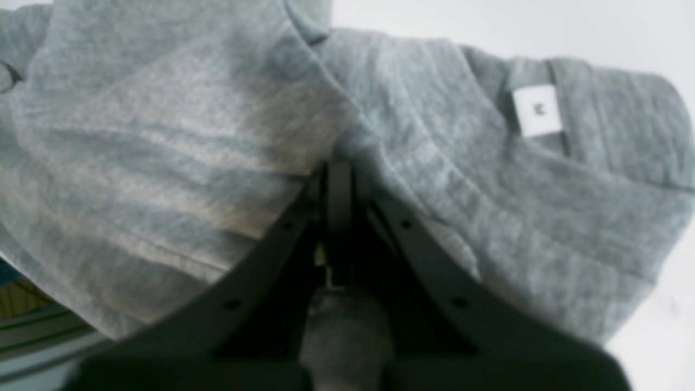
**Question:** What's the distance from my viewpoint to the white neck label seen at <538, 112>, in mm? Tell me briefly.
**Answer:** The white neck label seen at <538, 112> lies at roughly 104 millimeters from the camera.

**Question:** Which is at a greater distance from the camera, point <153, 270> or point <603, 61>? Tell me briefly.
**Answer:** Comparing point <603, 61> and point <153, 270>, the more distant object is point <153, 270>.

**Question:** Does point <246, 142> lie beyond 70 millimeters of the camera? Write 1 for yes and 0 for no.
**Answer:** 1

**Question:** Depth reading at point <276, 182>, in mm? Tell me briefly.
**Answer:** The camera is separated from point <276, 182> by 123 millimeters.

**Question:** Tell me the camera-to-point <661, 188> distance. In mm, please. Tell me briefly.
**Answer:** Point <661, 188> has a depth from the camera of 96 millimeters.

